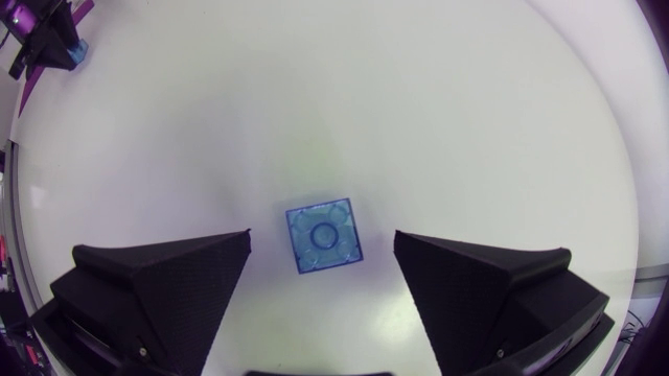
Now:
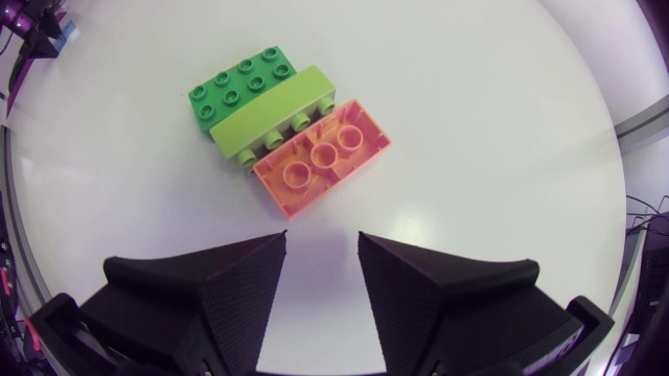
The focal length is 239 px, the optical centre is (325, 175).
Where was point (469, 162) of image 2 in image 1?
out of view
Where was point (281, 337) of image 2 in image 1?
out of view
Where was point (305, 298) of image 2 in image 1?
out of view
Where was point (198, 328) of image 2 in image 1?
on the gripper
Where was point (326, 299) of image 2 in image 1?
out of view
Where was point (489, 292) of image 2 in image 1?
on the gripper
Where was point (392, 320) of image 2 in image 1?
on the gripper
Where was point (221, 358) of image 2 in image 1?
on the gripper
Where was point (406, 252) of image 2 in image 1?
on the gripper
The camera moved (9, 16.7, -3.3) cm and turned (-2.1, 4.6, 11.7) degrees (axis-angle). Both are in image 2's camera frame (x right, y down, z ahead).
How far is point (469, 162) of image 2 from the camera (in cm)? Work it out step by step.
Same point in image 1: out of view, so can't triangulate
Depth by eye ≈ 14.1 cm
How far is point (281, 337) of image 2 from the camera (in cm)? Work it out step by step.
Same point in image 1: out of view, so can't triangulate
Depth by eye ≈ 11.3 cm
